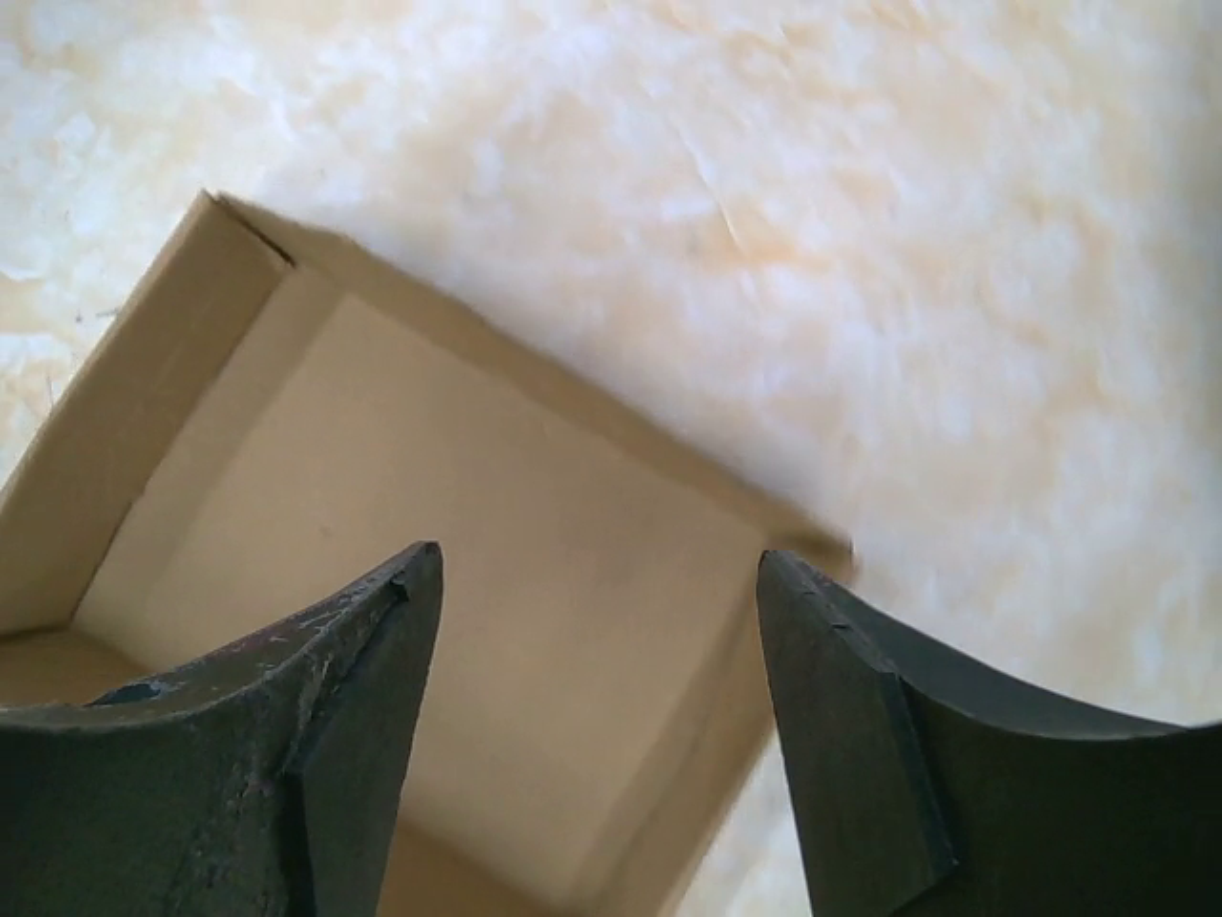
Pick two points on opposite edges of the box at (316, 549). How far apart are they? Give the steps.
True size ≈ 26.2 cm
Edge pixels: (58, 407), (740, 784)
Size in pixels = √((740 - 58)² + (784 - 407)²) = 779 px
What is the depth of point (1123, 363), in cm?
32.3
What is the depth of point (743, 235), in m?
0.32
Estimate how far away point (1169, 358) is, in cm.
32.3
